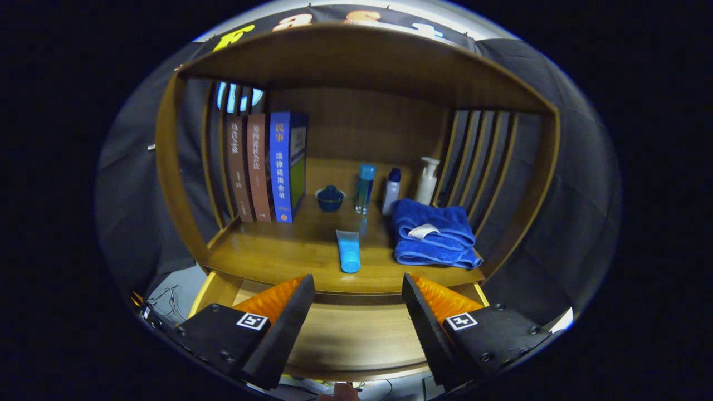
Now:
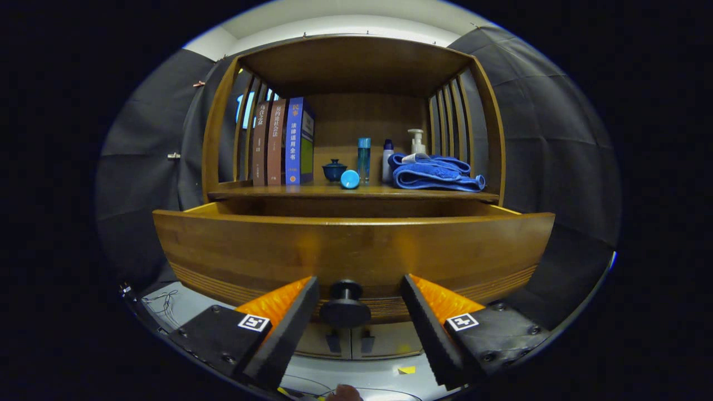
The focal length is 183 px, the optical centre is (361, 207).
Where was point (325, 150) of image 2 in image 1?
[320, 163]
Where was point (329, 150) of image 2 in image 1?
[324, 164]
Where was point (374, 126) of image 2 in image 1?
[381, 138]
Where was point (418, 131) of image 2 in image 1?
[433, 162]
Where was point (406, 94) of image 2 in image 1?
[430, 100]
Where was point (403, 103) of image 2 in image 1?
[423, 110]
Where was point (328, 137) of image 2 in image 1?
[323, 148]
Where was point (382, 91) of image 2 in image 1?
[401, 92]
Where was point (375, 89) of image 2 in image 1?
[391, 89]
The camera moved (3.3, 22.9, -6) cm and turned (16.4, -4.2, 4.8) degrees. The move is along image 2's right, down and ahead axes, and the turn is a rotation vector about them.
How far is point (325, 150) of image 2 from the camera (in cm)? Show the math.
In image 1: (320, 163)
Lens distortion: too large to triangulate
Depth ≈ 56.6 cm
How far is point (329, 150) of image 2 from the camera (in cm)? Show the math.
In image 1: (324, 164)
Lens distortion: too large to triangulate
Depth ≈ 56.6 cm
